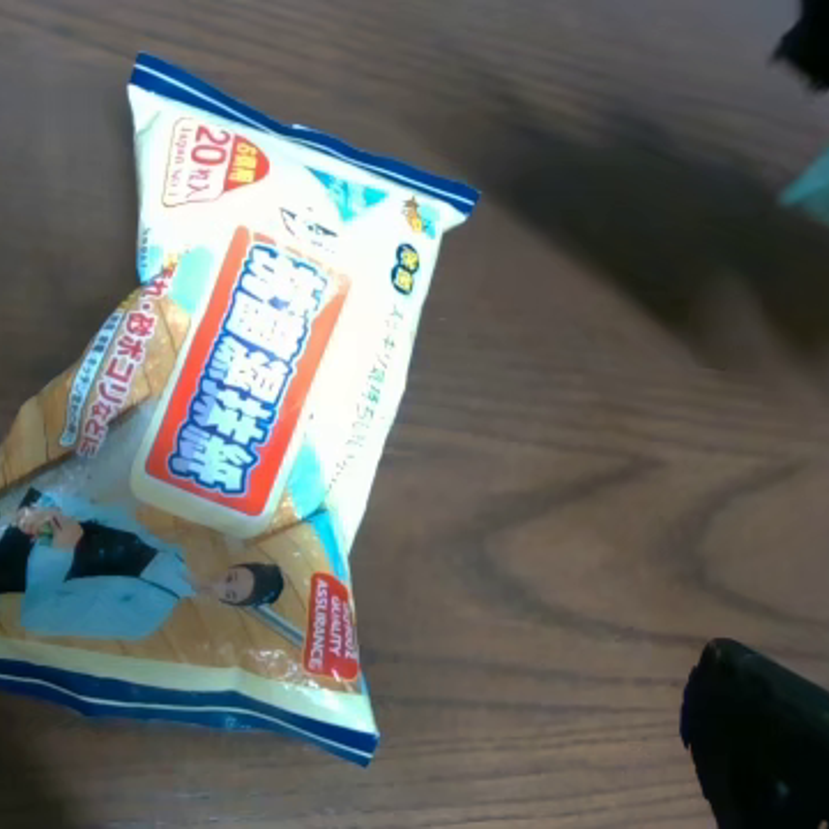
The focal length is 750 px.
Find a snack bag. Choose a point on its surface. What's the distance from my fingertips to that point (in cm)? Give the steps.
Where the fingertips would meet: pixel (318, 679), depth ≈ 9.5 cm
Snack bag: pixel (132, 576), depth ≈ 20.4 cm
Forward = object depth - fingertip depth = 20.4 - 9.5 = 10.9 cm
Right of the fingertips ≈ -5.2 cm
Down from the fingertips ≈ 1.0 cm
Distance = √(forward² + right² + down²) = √(10.9² + (-5.2)² + 1.0²) = 12.1 cm
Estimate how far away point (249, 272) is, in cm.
23.3
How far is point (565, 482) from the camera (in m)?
0.298
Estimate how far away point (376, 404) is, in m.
0.247
